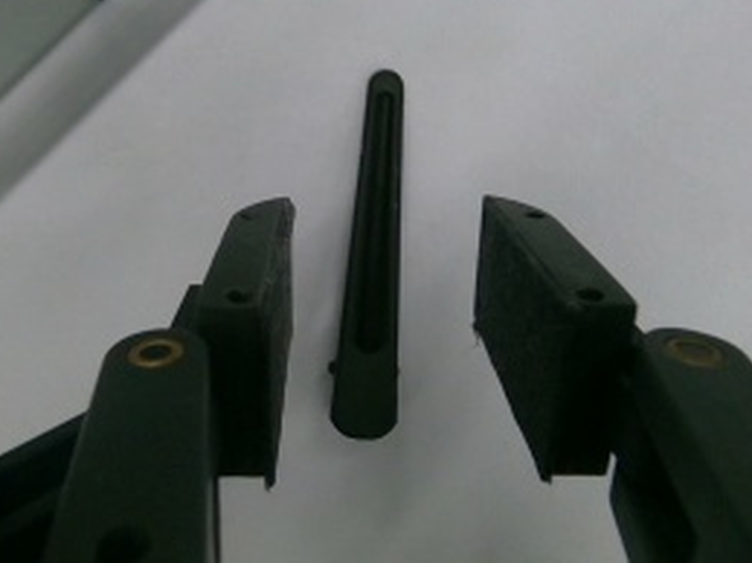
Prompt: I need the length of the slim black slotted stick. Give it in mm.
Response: 79 millimetres.

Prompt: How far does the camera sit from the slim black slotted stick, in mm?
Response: 136 millimetres.

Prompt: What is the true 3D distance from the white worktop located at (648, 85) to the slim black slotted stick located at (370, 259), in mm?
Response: 78 millimetres.

